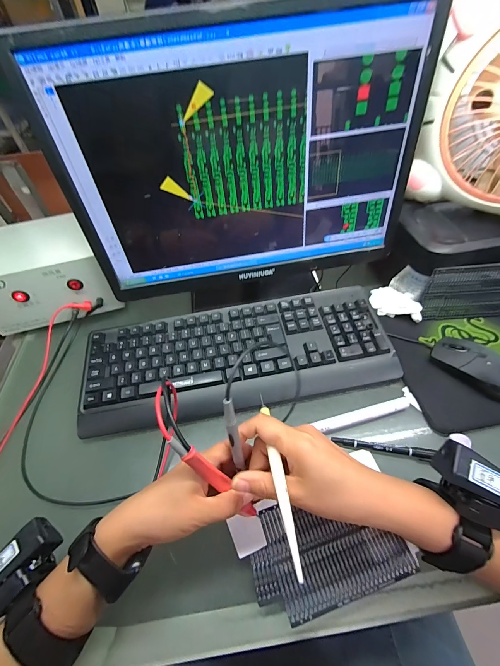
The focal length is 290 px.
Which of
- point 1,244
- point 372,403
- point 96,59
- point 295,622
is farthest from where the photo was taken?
point 1,244

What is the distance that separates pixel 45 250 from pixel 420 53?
554mm

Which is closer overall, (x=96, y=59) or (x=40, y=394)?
(x=96, y=59)

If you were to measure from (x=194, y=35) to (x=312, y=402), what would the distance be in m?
0.420

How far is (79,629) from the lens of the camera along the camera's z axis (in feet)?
0.745

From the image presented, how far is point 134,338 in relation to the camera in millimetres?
432

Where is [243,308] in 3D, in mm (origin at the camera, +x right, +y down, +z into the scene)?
(-11, -38, 454)

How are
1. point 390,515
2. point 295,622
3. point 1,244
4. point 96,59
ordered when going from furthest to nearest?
point 1,244
point 96,59
point 295,622
point 390,515

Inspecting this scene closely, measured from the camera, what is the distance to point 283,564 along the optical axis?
278 millimetres

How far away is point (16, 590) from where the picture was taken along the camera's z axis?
0.756 feet

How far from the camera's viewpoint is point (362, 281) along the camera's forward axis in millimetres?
565

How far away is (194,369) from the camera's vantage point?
1.319 feet

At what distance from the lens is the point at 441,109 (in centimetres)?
36.7

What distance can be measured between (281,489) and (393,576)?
149 millimetres

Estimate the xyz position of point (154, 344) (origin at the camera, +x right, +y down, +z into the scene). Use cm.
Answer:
(-14.0, 1.7, 42.5)

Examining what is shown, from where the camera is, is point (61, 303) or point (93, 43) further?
point (61, 303)

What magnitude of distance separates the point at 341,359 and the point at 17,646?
40.4cm

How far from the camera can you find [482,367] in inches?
14.75

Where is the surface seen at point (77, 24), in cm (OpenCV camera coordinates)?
(-15.6, -28.0, 26.3)

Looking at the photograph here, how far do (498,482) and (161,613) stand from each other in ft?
1.031

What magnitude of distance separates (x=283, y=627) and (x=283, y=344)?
29.6 centimetres

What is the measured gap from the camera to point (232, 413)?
0.801 ft
